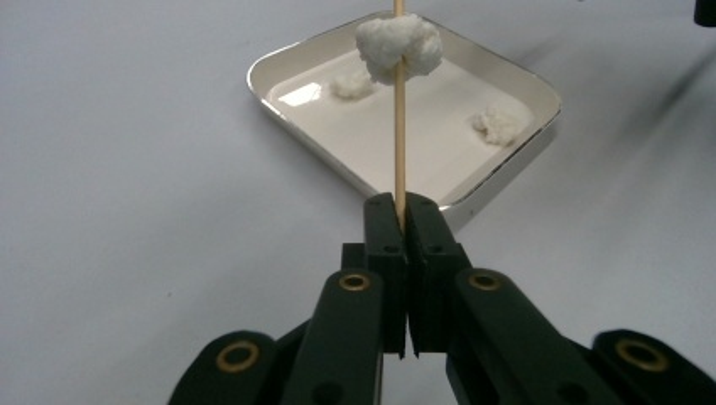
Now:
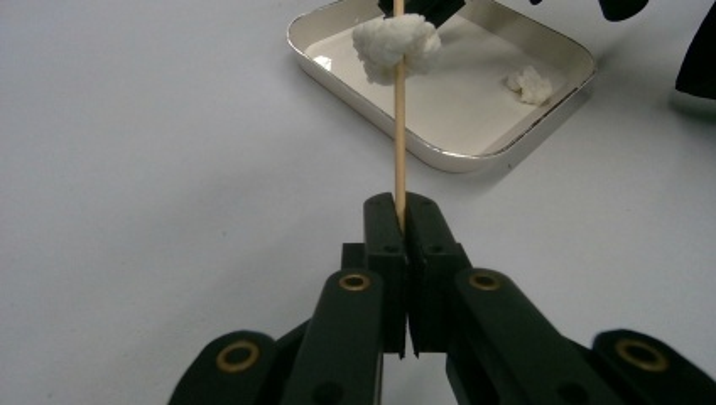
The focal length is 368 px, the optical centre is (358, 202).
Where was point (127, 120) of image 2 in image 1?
[79, 171]
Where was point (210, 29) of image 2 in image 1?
[173, 70]
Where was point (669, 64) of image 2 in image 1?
[635, 99]
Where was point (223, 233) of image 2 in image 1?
[170, 296]
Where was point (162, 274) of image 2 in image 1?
[101, 344]
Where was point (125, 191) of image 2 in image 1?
[70, 251]
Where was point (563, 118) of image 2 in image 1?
[528, 159]
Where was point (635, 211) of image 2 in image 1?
[599, 259]
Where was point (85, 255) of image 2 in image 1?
[17, 326]
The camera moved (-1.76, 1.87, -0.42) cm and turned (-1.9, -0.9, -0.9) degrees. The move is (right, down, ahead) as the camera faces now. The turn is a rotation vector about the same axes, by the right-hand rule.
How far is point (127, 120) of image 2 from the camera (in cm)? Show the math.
Same point in image 1: (79, 171)
Lens distortion: small
Without the rotation = (79, 171) rotated by (1.9, 0.9, 0.9) degrees = (88, 155)
Shift in x = 88 - 127 = -39 px
Pixels from centre = 88 - 358 = -270 px
Depth = (focal length * move right - pixels from centre * move ahead) / shift = (368 * (-1.76) - (-270) * (-0.42)) / (-39) = (-647.68 - 113.4) / (-39) = -761.08 / (-39) = 19.5 cm
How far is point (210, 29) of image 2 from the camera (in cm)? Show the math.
Same point in image 1: (173, 70)
Lens distortion: small
Without the rotation = (173, 70) rotated by (1.9, 0.9, 0.9) degrees = (180, 54)
Shift in x = 180 - 210 = -30 px
Pixels from centre = 180 - 358 = -178 px
Depth = (focal length * move right - pixels from centre * move ahead) / shift = (368 * (-1.76) - (-178) * (-0.42)) / (-30) = (-647.68 - 74.76) / (-30) = -722.44 / (-30) = 24.1 cm
